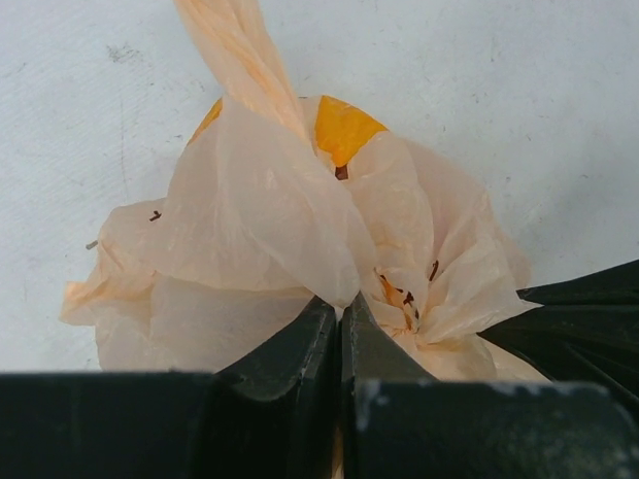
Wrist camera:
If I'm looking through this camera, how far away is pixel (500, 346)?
From the lens, pixel (500, 346) is about 0.174 metres away.
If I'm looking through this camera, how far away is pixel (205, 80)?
From the lens, pixel (205, 80) is about 0.321 metres away.
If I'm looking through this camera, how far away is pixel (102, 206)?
From the lens, pixel (102, 206) is about 0.310 metres away.
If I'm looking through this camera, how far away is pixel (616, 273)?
From the lens, pixel (616, 273) is about 0.148 metres away.
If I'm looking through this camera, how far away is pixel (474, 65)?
From the lens, pixel (474, 65) is about 0.343 metres away.
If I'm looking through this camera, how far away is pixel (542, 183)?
From the lens, pixel (542, 183) is about 0.345 metres away.
